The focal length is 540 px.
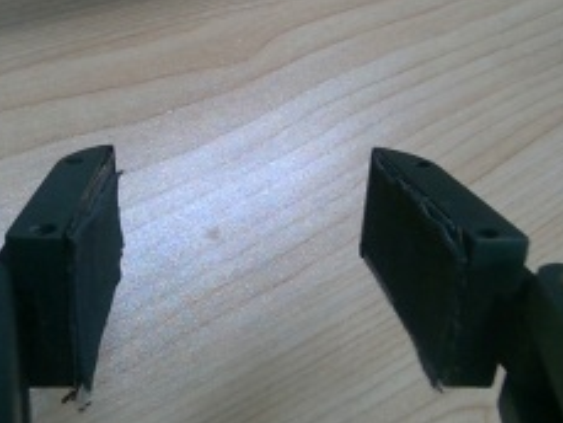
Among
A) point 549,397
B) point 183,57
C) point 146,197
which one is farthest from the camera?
point 183,57

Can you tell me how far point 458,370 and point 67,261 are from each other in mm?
60

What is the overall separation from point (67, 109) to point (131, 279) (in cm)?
5.1

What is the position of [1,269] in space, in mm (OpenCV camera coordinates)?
(-40, 8, 72)

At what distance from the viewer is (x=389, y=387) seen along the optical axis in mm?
144

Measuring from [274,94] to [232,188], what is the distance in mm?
38

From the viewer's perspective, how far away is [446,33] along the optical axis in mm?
214

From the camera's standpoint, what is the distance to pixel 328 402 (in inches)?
5.34

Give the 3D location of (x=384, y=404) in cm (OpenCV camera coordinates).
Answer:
(2.5, 4.9, 14.1)

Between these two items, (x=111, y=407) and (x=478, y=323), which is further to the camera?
(x=111, y=407)

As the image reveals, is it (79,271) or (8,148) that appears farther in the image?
(8,148)

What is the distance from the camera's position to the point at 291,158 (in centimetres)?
16.2

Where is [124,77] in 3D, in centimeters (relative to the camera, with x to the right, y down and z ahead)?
(-4.6, -3.9, 15.1)

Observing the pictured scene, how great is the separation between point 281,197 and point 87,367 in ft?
0.276

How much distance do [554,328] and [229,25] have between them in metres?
0.139

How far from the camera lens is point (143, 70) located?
0.155 m

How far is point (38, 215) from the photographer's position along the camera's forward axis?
77mm

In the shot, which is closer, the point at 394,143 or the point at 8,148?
the point at 8,148

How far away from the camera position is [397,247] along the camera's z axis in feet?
0.322

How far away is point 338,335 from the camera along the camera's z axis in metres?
0.144

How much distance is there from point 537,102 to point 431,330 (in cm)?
15.9

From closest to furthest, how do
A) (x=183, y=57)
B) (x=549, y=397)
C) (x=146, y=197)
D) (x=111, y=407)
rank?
(x=549, y=397) → (x=111, y=407) → (x=146, y=197) → (x=183, y=57)

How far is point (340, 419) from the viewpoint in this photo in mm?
135
